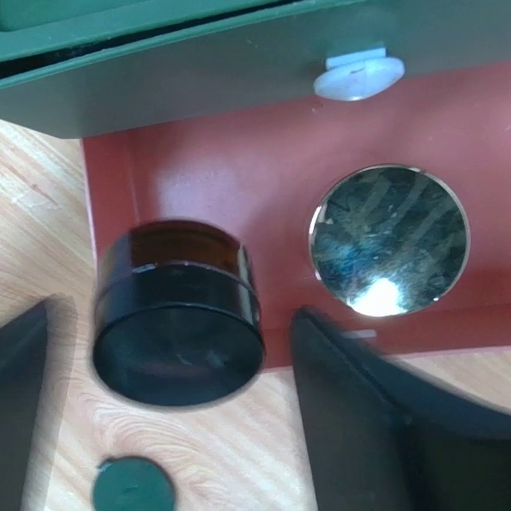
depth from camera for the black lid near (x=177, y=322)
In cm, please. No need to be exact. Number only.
12
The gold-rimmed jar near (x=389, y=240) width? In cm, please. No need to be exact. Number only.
6
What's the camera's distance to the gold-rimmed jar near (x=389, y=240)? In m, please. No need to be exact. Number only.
0.20
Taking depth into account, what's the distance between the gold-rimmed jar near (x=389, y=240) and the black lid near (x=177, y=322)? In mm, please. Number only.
112
